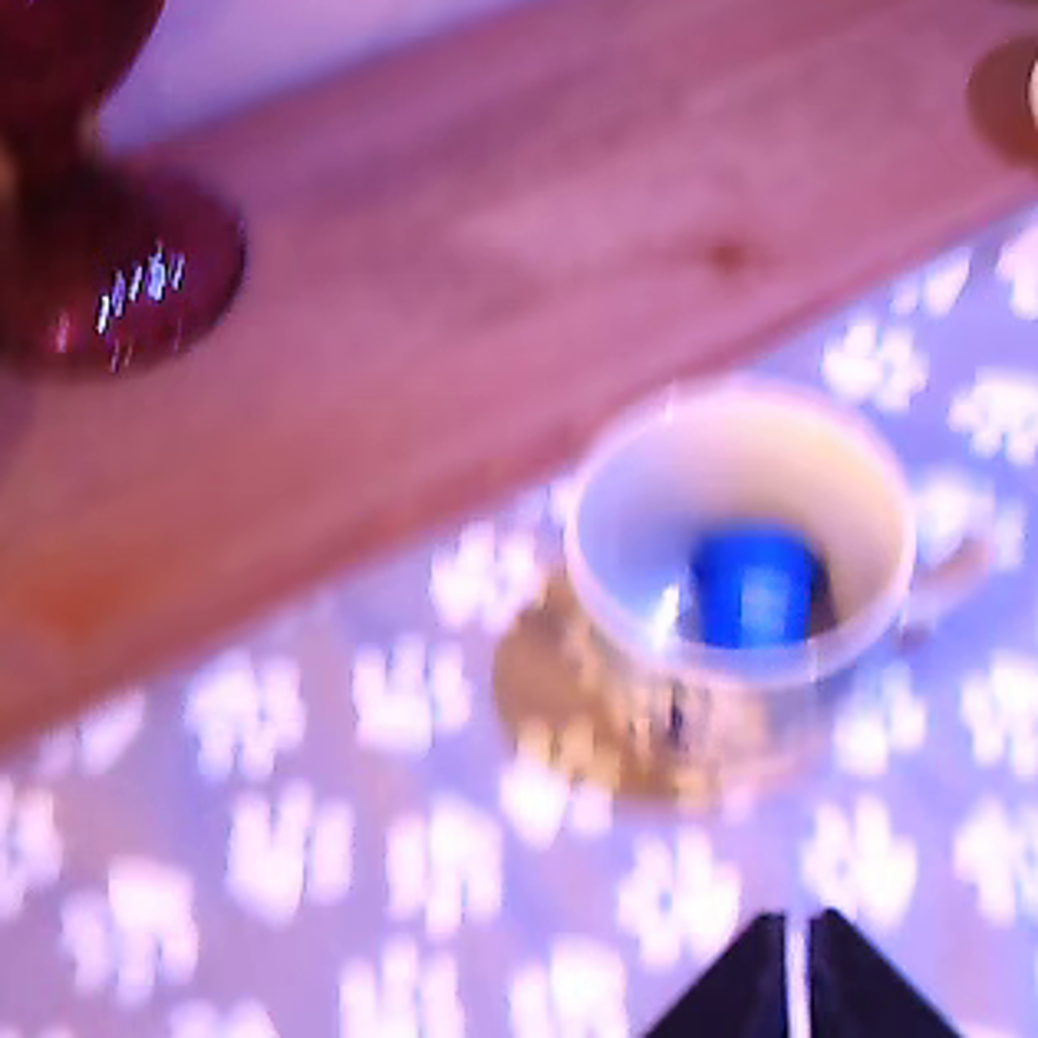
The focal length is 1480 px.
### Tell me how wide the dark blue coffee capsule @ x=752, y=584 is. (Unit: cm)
Around 3.2 cm

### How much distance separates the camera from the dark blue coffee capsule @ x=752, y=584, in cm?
Around 36.0 cm

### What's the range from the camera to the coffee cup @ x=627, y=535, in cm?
Around 35.9 cm

